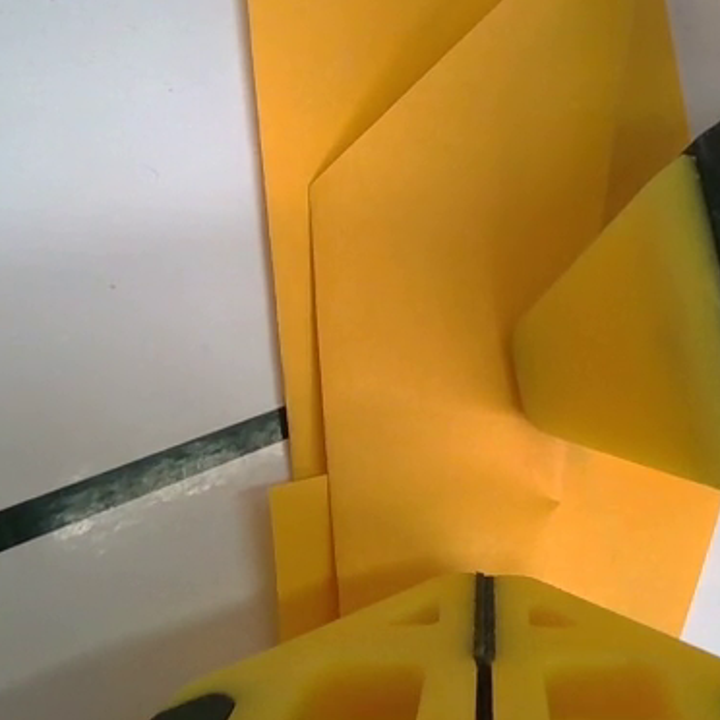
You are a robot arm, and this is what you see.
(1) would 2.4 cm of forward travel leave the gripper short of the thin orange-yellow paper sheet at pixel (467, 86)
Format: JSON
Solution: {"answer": true}
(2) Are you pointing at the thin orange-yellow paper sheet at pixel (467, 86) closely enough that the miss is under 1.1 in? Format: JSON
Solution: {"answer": false}
